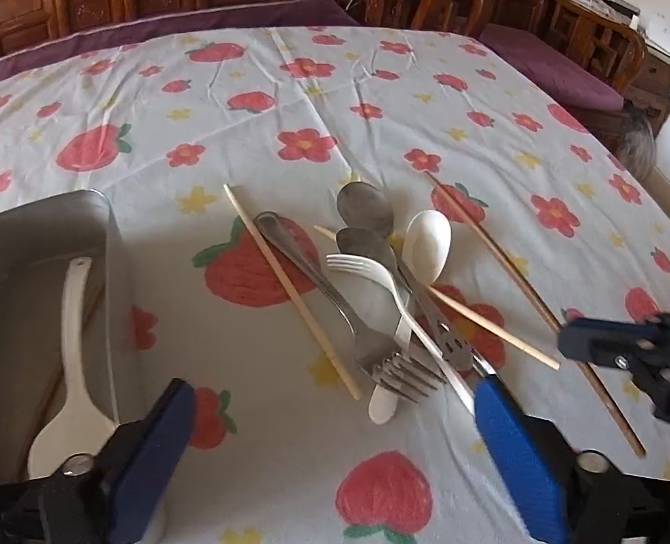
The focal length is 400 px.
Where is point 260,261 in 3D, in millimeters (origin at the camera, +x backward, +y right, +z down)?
(-266, -49, -7)

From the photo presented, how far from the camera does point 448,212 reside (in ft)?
1.050

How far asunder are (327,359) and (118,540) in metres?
0.173

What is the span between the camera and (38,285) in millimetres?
227

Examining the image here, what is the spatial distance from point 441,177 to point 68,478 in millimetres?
347

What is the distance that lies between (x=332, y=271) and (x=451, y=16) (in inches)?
33.75

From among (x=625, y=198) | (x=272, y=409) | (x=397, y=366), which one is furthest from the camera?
(x=625, y=198)

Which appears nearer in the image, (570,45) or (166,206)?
(166,206)

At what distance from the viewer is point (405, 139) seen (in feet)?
1.250

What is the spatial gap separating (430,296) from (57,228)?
25.9 cm

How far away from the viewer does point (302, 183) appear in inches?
12.59

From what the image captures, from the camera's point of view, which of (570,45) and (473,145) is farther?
(570,45)

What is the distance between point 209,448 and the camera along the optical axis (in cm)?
18.7

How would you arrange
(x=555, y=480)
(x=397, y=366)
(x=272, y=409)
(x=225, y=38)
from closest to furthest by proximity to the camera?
1. (x=555, y=480)
2. (x=272, y=409)
3. (x=397, y=366)
4. (x=225, y=38)

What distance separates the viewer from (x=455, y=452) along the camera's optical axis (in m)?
0.199

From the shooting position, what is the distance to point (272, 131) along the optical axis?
0.364m

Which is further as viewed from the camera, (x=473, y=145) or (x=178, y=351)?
(x=473, y=145)

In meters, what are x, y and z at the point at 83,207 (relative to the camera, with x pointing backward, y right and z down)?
(-0.222, -0.162, -0.042)

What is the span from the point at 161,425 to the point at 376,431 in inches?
5.49

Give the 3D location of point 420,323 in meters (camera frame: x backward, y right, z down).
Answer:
(-0.246, 0.053, 0.032)

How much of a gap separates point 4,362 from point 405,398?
0.255 metres

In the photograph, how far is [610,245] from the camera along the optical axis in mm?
326

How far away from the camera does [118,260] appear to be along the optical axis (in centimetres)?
21.5
